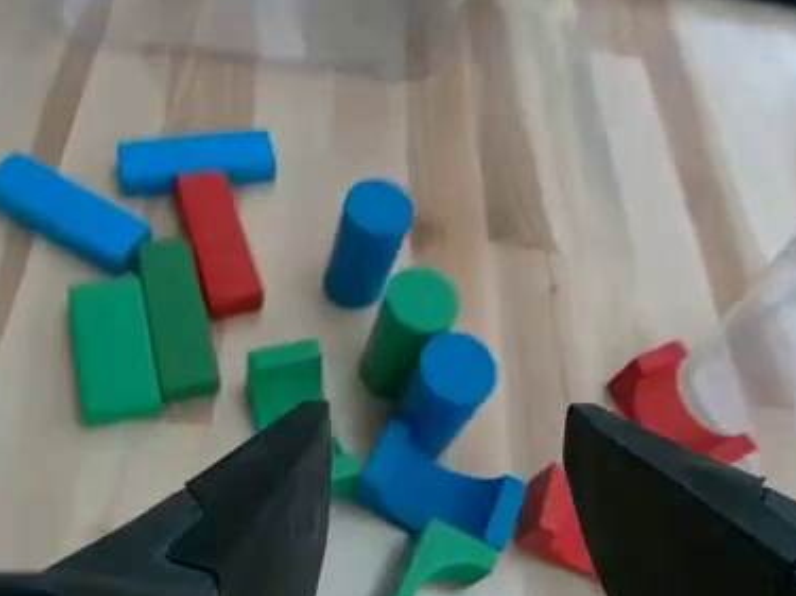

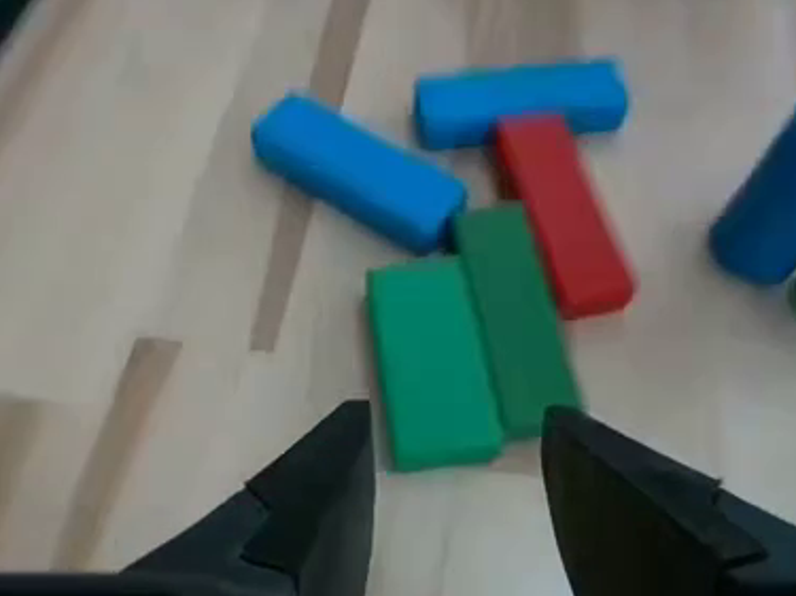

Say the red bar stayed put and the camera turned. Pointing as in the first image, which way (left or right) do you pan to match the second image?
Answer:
left
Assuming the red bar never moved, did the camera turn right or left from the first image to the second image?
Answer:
left
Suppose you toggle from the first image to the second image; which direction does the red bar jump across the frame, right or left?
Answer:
right
